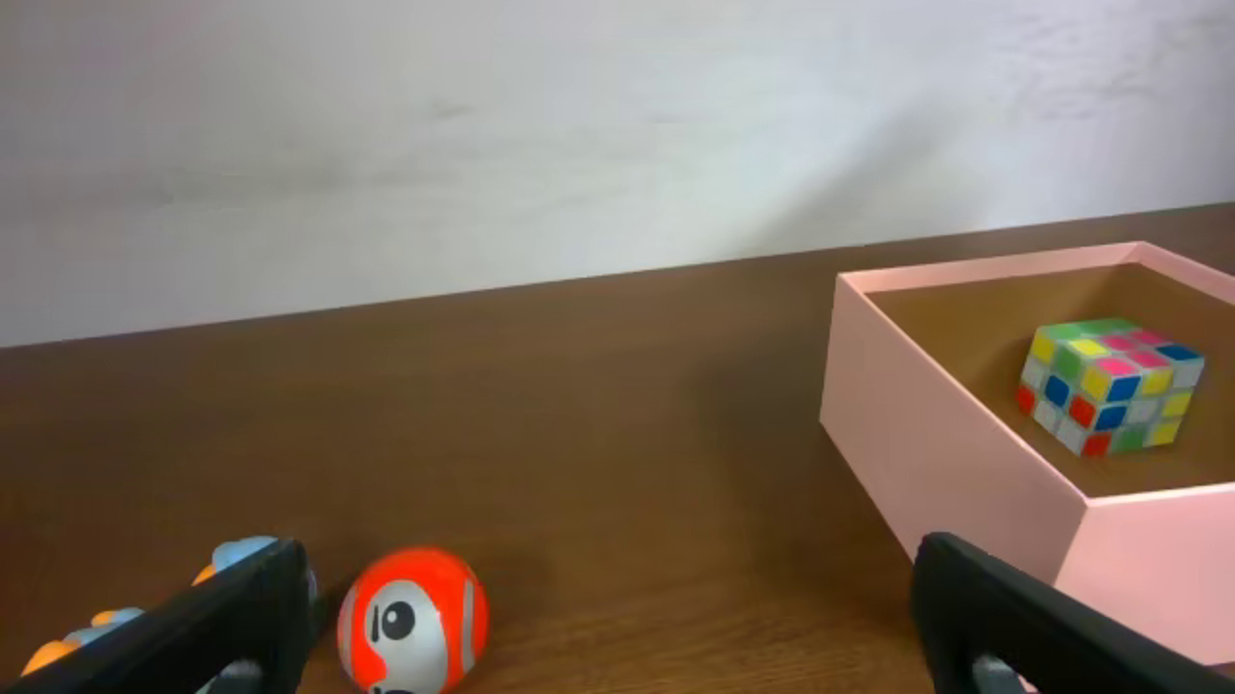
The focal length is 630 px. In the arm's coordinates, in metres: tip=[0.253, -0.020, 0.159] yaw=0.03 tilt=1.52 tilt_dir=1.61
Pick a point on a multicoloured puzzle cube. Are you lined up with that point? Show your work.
Multicoloured puzzle cube: pixel (1108, 376)
Spot straight below the gripper: below the picture
Offset right in the picture ≈ 0.244 m
Offset up in the picture ≈ 0.206 m
Picture right, in the arm's axes = (cos(yaw), sin(yaw)) = (cos(0.03), sin(0.03)) = (1.000, 0.030)
Picture up, in the arm's axes = (-sin(yaw), cos(yaw)) = (-0.030, 1.000)
Move = offset right · picture right + offset up · picture up = 0.244 · (1.000, 0.030) + 0.206 · (-0.030, 1.000) = (0.238, 0.213) m
Goal = tip + move = (0.253, -0.020) + (0.238, 0.213) = (0.491, 0.193) m
Distance to move = √(0.238² + 0.213²) = 0.319 m
Lined up (within 0.02 m)? 0.319 ≥ 0.02, so no
